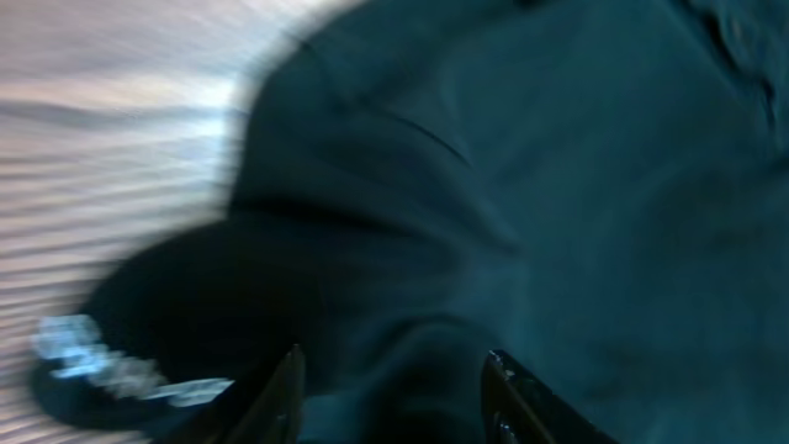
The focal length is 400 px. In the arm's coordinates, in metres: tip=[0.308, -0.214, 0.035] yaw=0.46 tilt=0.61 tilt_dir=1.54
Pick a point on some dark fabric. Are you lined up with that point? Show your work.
Dark fabric: at (511, 191)
Going straight down, the gripper lands at: (353, 331)
Error right in the image ~ 0.064 m
Error up in the image ~ 0.052 m
Image right, in the arm's axes = (cos(yaw), sin(yaw)) = (cos(0.46), sin(0.46)) = (0.896, 0.444)
Image up, in the arm's axes = (-sin(yaw), cos(yaw)) = (-0.444, 0.896)
Move = error right * image right + error up * image up = 0.064 * (0.896, 0.444) + 0.052 * (-0.444, 0.896) = (0.034, 0.075) m
New position = tip + move = (0.308, -0.214) + (0.034, 0.075) = (0.342, -0.139) m
Length of the move = sqrt(0.034**2 + 0.075**2) = 0.082 m
Lined up (within 0.02 m)? 0.082 >= 0.02, so no
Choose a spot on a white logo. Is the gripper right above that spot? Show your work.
White logo: at (125, 375)
Going straight down, the gripper lands at: (353, 331)
Error right in the image ~ -0.067 m
Error up in the image ~ -0.009 m
Image right, in the arm's axes = (cos(yaw), sin(yaw)) = (cos(0.46), sin(0.46)) = (0.896, 0.444)
Image up, in the arm's axes = (-sin(yaw), cos(yaw)) = (-0.444, 0.896)
Move = error right * image right + error up * image up = -0.067 * (0.896, 0.444) + (-0.009) * (-0.444, 0.896) = (-0.056, -0.038) m
New position = tip + move = (0.308, -0.214) + (-0.056, -0.038) = (0.252, -0.252) m
Length of the move = sqrt((-0.056)**2 + (-0.038)**2) = 0.068 m
Lined up (within 0.02 m)? 0.068 >= 0.02, so no
